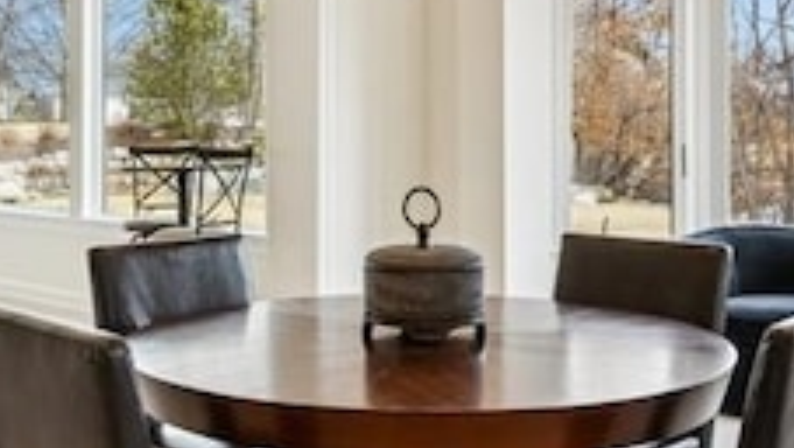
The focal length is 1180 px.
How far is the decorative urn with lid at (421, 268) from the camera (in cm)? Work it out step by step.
Opposite edges: (423, 184), (423, 342)
Actual size ≈ 32.3 cm
Apparent size = 342 - 184 = 158 px
Depth = focal length × actual size / apparent size = 1180 × 32.3 / 158 = 241.2 cm
